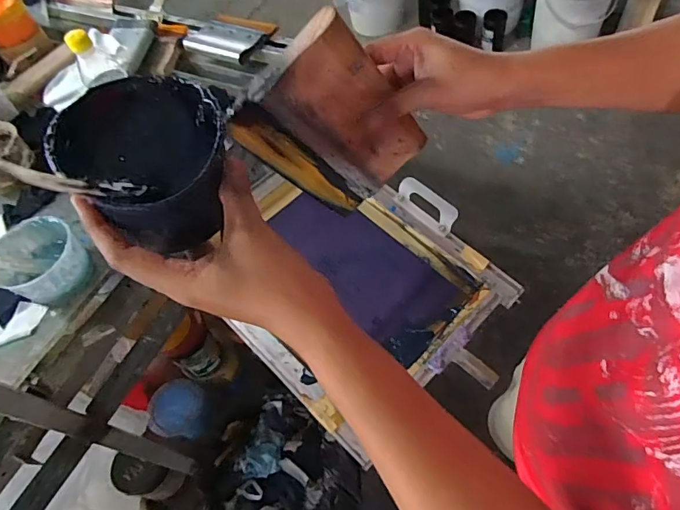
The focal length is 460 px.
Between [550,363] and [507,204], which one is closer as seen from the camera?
[550,363]

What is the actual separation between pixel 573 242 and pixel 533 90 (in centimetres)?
115.5

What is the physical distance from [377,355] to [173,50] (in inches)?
32.11

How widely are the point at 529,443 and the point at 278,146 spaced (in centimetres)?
32.1

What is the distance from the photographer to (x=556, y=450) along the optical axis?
1.095 feet

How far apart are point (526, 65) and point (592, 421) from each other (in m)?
0.277

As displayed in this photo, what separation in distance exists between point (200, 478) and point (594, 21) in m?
1.877

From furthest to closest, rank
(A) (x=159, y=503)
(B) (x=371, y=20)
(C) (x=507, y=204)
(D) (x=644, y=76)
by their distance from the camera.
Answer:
(B) (x=371, y=20)
(C) (x=507, y=204)
(A) (x=159, y=503)
(D) (x=644, y=76)

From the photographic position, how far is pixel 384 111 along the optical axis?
39.8cm

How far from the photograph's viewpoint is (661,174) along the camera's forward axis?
1.459 meters

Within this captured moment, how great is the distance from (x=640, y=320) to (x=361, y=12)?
196.0 cm

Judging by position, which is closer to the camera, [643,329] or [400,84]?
[643,329]

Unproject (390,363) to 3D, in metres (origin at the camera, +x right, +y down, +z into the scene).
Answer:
(0.034, 0.072, 0.305)

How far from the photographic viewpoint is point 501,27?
184.3 centimetres

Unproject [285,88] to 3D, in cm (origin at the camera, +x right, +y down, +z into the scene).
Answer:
(-4.0, -12.5, 35.1)

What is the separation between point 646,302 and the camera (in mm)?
279

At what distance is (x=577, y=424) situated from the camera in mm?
315

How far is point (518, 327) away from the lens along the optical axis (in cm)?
122.3

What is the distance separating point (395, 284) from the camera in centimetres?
76.6

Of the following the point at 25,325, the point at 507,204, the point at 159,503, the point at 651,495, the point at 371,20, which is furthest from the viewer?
the point at 371,20

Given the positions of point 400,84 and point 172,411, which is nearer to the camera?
point 400,84

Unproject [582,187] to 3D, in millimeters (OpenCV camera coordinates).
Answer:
(830, -229, 1541)

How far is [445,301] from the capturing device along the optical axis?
2.468 ft
